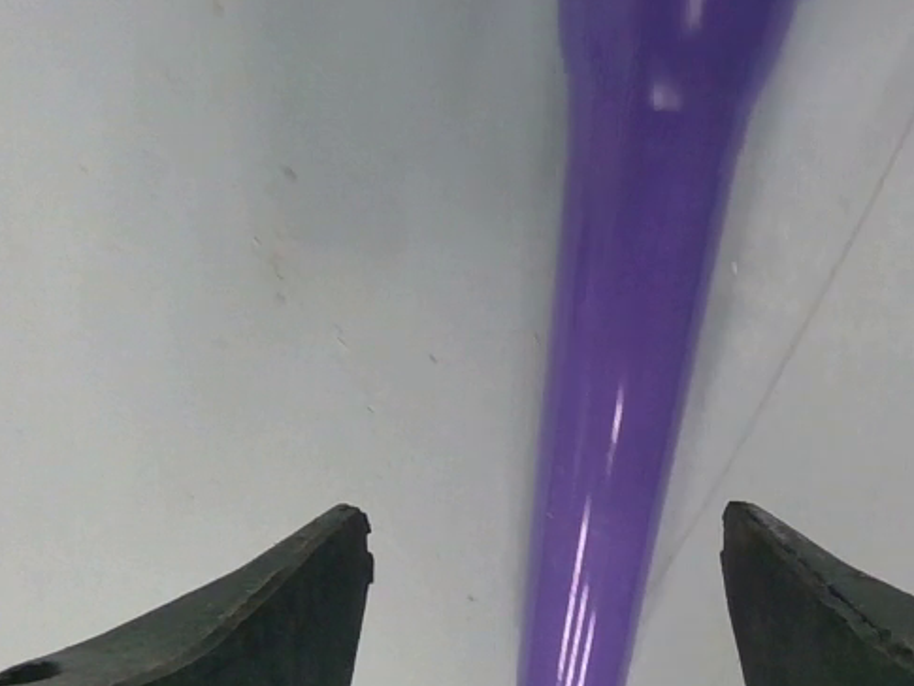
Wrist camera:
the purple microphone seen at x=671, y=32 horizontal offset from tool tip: Right 2.6 cm.
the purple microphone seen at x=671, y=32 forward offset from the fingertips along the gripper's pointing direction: 8.4 cm.
